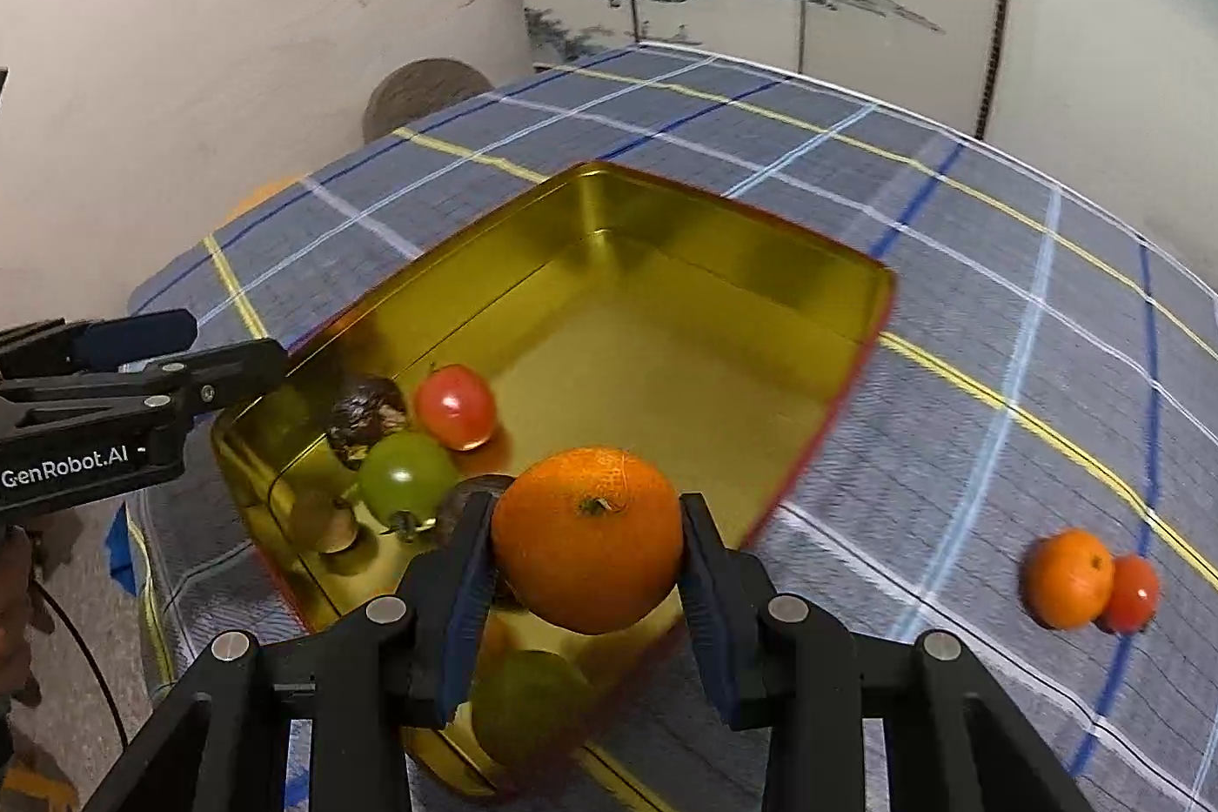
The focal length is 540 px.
Plotting raw top-origin pixel (x, y) centers on a standard y-up chart, which point sits nearer the chart's top, the red tomato near [454, 405] or the orange near [585, 531]?
[1] the orange
[2] the red tomato
Answer: 1
Cropping away the upper part of the picture bit by bit, which of the orange near [585, 531] or the red tomato near [454, 405] is the last to remain?
[1] the orange
[2] the red tomato
Answer: 1
